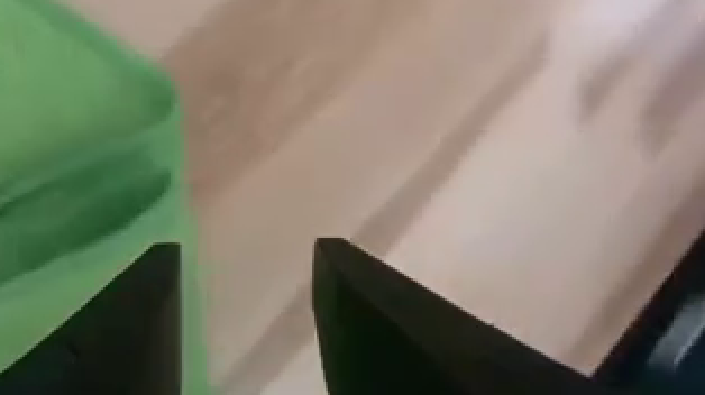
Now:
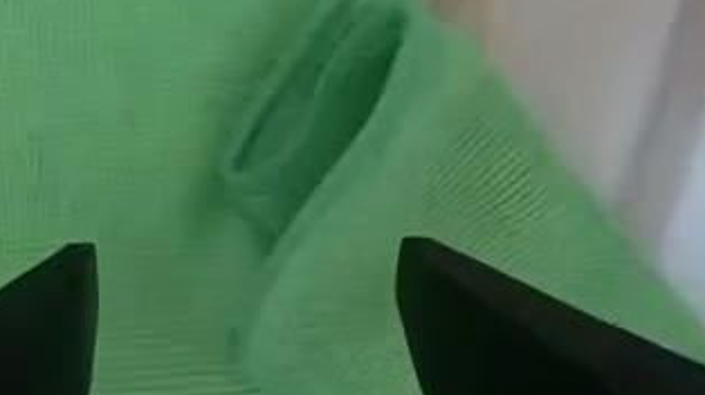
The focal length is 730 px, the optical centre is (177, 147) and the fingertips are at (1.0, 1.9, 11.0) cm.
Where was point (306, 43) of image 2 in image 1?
[93, 161]
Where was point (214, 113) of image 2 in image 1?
out of view
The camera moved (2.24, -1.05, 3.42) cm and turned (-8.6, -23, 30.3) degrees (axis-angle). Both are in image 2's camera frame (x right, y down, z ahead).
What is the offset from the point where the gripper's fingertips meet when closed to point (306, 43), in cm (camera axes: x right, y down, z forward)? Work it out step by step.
Same point in image 1: (93, 161)
Lens distortion: small
Without the rotation = (93, 161) rotated by (8.6, 23, -30.3) degrees = (369, 16)
Shift in x = 369 − 306 = 63 px
Pixels from centre = 369 − 177 = 192 px
Depth = (focal length × move right − pixels from centre × move ahead) ÷ shift = (730 × 2.24 − 192 × 3.42) ÷ 63 = (1635.2 − 656.64) ÷ 63 = 978.56 ÷ 63 = 15.5 cm
Right of the camera = (x − centre x) × depth ÷ focal length = (306 − 177) × 15.5 ÷ 730 = 2.7 cm
Down from the camera = (y − centre y) × depth ÷ focal length = (43 − 147) × 15.5 ÷ 730 = -2.2 cm
Offset = (right, down, depth) − fingertips = (2.7, -2.2, 15.5) − (1.0, 1.9, 11.0) = (1.7, -4.1, 4.5) cm
Would the fingertips close on that exact spot? no
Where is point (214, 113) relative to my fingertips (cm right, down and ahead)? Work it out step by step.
Same point in image 1: out of view, so can't triangulate
Estimated depth ≈ 15.4 cm
Right of the camera = (x − centre x) × depth ÷ focal length = (214 − 177) × 15.4 ÷ 730 = 0.8 cm
Down from the camera = (y − centre y) × depth ÷ focal length = (113 − 147) × 15.4 ÷ 730 = -0.7 cm
Offset = (right, down, depth) − fingertips = (0.8, -0.7, 15.4) − (1.0, 1.9, 11.0) = (-0.2, -2.6, 4.4) cm
Would the fingertips close on that exact spot? no
